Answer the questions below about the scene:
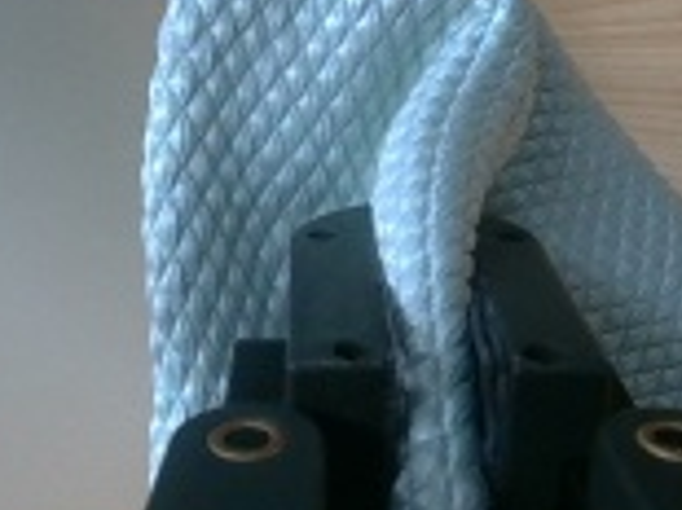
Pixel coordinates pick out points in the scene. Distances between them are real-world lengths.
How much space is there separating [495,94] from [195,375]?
4.7cm

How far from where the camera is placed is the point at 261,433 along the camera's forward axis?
2.87 inches

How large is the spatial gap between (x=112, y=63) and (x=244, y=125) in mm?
61

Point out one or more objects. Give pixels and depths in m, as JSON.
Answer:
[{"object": "pale blue quilted cloth", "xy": [371, 54], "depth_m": 0.114}]

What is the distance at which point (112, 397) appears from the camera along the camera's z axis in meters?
0.206

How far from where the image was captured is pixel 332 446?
7.8 centimetres

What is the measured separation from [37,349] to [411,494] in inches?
5.22

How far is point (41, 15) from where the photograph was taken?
0.493ft

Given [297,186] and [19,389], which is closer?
[297,186]

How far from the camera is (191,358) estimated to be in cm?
10.3

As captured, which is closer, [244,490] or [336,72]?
[244,490]

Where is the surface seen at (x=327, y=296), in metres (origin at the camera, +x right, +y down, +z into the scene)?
(-0.001, 0.004, 0.088)

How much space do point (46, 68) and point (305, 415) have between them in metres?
0.100

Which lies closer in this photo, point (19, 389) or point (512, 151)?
point (512, 151)

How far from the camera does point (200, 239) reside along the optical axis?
10.5cm

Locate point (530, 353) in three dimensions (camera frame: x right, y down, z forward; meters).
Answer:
(0.016, 0.008, 0.080)

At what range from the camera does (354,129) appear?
0.112 metres

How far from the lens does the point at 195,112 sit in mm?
105
